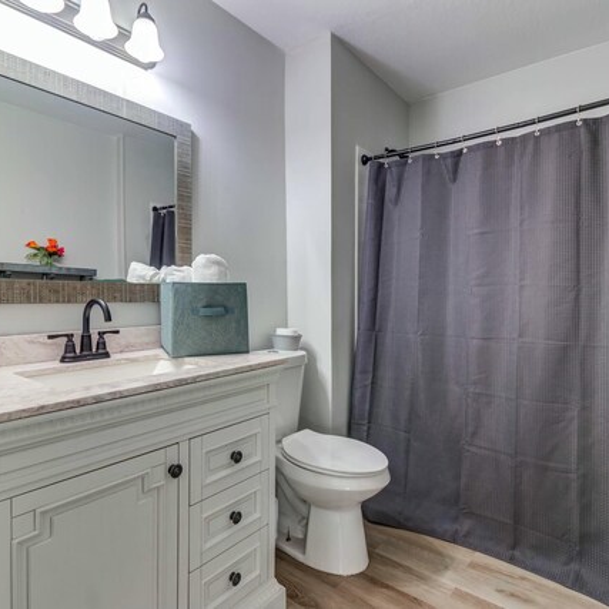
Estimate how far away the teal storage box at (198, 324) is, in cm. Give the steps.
Edge pixels: (159, 318), (248, 318)
Physical size ≈ 32.0 cm
Size in pixels = 248 - 159 = 89 px
Focal length ≈ 400 px
Distance from the camera = focal length · physical size / size in pixels = 400 · 32.0 / 89 = 143.8 cm
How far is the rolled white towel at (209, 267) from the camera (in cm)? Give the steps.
Edge pixels: (190, 267), (228, 267)
Physical size ≈ 14.1 cm
Size in pixels = 228 - 190 = 38 px
Distance from the camera = focal length · physical size / size in pixels = 400 · 14.1 / 38 = 148.4 cm
